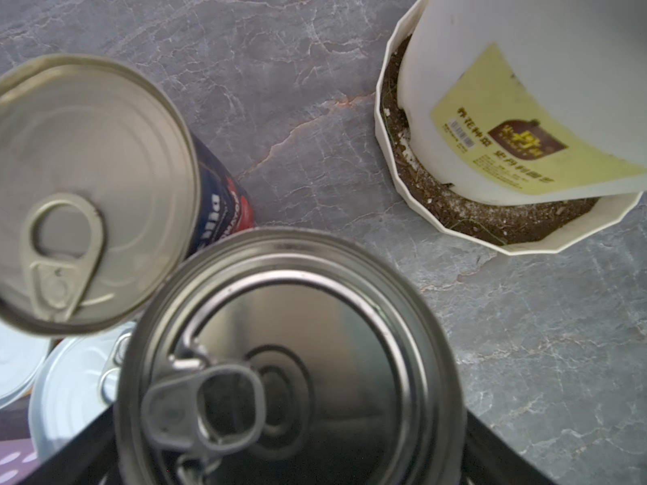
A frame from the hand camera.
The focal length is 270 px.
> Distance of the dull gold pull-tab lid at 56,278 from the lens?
Somewhere near 7.5 cm.
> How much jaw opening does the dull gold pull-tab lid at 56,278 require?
My estimate is 2.2 cm.
